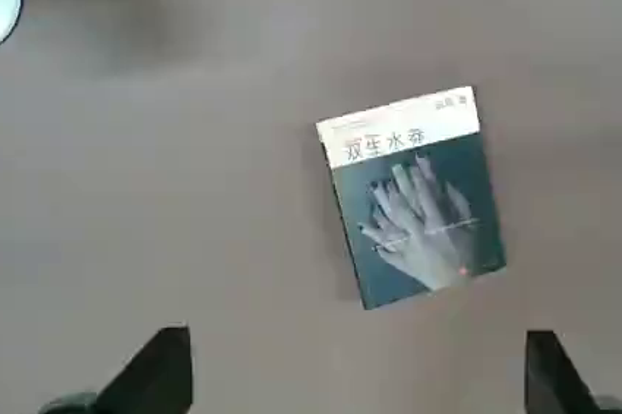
Give me the range from the camera to the book at pixel [407, 160]. Answer: Roughly 59.8 cm.
For the next grasp on the book at pixel [407, 160], shift left or shift right? Answer: Right.
